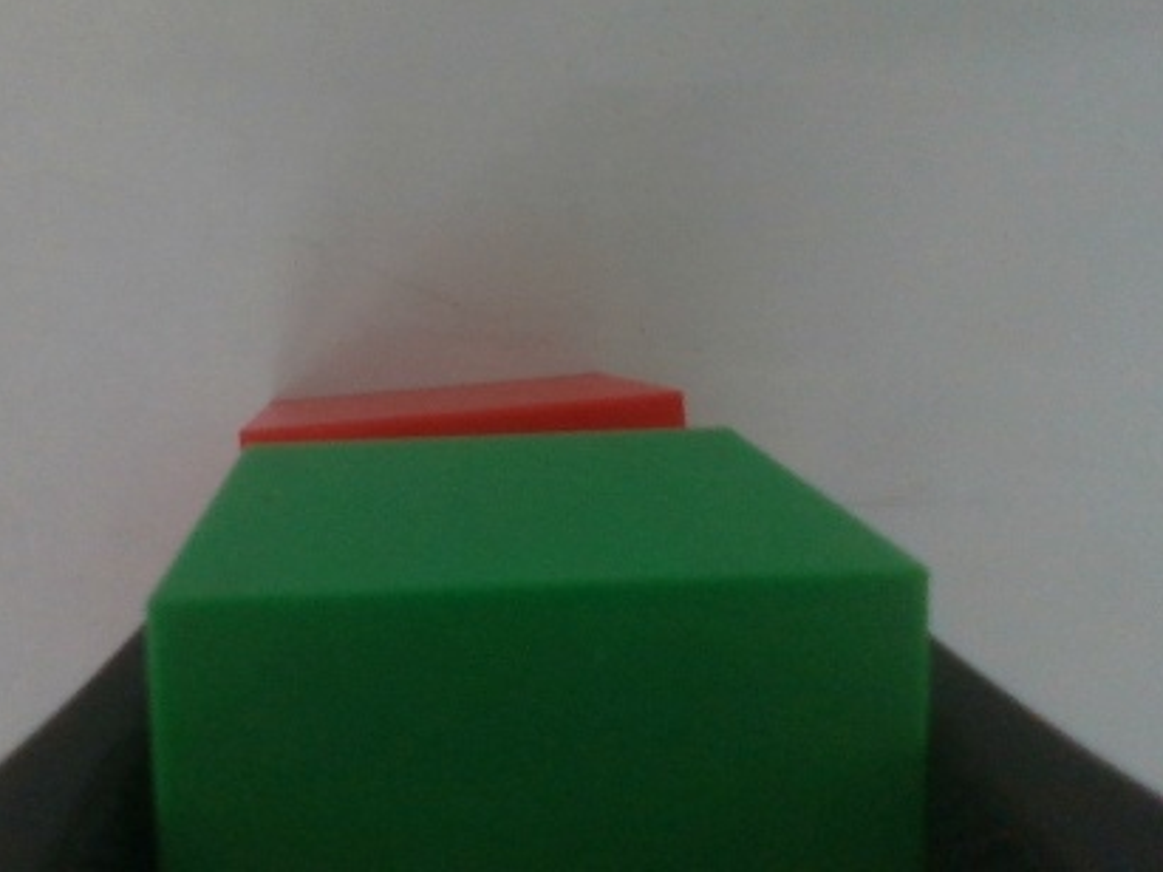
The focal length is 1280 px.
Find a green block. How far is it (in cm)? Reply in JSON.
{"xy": [541, 641], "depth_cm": 8.6}
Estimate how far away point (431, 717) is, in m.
0.09
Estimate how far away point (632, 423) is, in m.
0.18
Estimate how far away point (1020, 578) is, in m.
0.20
